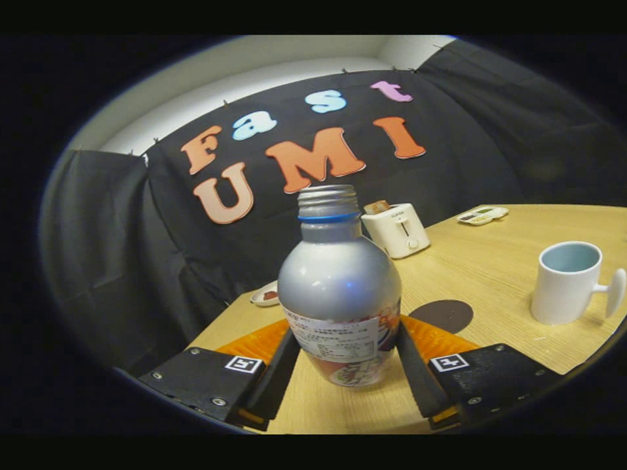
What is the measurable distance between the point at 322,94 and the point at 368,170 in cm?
39.4

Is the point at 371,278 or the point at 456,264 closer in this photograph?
the point at 371,278

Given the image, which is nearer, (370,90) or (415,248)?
(415,248)

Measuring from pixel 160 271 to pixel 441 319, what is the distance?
906 mm

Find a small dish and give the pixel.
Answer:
(261, 293)

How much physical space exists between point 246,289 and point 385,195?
0.645 meters

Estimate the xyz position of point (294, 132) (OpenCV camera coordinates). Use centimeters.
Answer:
(-7.6, -41.3, 67.0)

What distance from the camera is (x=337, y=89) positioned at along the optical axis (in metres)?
0.619

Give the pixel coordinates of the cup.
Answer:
(565, 282)

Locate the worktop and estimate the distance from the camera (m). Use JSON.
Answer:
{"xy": [505, 261], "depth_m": 0.222}

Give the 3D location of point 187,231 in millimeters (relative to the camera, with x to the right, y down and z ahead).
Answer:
(-504, -22, 745)

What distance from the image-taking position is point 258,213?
2.393ft

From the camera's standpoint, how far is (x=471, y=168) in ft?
1.904

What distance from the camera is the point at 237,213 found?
735 mm

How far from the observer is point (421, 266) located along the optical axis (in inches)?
14.23

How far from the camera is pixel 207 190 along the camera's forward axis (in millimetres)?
730

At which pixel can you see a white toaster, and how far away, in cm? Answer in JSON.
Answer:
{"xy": [397, 230], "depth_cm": 45.0}

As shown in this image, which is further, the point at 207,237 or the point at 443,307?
the point at 207,237

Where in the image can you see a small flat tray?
(483, 215)

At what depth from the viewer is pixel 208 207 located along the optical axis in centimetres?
74.2

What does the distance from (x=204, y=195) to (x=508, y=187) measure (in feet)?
3.884

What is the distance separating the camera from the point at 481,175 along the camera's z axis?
575mm
